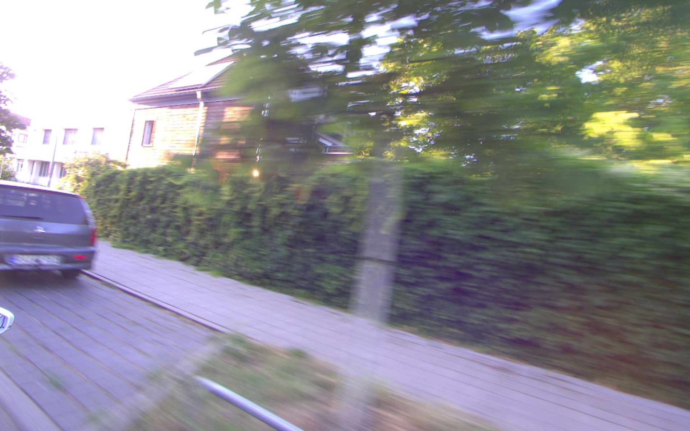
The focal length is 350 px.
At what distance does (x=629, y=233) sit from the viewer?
4.29 m

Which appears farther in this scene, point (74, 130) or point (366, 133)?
point (74, 130)

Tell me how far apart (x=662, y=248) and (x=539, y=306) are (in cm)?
156

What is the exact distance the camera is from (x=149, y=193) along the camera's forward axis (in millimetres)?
9991

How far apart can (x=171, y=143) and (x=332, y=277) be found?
1232cm

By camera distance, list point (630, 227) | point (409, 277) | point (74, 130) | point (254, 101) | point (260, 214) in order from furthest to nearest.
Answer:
point (74, 130) > point (260, 214) > point (409, 277) > point (630, 227) > point (254, 101)

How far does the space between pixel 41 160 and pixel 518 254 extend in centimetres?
4971

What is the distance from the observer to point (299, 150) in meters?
2.25

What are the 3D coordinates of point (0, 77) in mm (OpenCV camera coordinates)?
(-9297, -3811, 9523)

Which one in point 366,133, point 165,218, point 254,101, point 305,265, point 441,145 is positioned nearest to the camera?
point 254,101

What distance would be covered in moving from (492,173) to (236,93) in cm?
165

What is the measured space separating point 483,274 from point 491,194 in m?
3.46

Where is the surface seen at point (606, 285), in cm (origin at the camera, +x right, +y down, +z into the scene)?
(330, 74, 451)

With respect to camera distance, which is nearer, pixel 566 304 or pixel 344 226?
pixel 566 304

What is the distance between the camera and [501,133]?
229 centimetres

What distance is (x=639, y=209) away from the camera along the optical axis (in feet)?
13.8

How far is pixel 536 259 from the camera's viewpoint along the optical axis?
488 cm

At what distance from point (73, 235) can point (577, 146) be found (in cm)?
642

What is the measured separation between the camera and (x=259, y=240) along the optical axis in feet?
25.1

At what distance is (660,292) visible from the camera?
168 inches

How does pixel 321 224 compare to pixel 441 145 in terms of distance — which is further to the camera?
pixel 321 224

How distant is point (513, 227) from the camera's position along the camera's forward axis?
493cm

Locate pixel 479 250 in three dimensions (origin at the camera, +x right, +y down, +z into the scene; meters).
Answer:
(1.97, 0.36, 5.27)
